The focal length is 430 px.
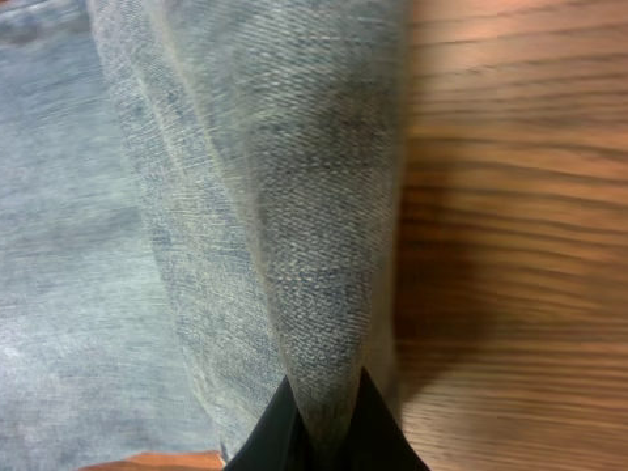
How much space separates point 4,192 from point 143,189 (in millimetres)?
82

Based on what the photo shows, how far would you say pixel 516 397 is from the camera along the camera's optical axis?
6.64 inches

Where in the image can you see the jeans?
(291,196)

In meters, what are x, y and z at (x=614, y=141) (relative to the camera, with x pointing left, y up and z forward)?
(-0.099, 0.031, 0.136)

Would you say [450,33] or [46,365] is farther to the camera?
[46,365]

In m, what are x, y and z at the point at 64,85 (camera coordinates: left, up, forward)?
(0.112, 0.067, 0.192)

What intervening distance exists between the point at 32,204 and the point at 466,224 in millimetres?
205

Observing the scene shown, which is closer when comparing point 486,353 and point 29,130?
point 486,353

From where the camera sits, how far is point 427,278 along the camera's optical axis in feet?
0.549

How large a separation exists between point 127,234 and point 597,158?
0.637 ft

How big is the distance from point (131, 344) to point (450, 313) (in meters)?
0.155

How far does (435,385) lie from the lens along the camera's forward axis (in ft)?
0.585

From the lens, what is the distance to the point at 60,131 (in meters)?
0.199

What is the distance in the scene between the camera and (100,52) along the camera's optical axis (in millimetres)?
183

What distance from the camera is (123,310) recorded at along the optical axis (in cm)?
21.1

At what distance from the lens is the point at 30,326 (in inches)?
9.07

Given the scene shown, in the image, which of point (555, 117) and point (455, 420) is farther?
point (455, 420)

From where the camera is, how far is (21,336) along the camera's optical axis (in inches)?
9.20
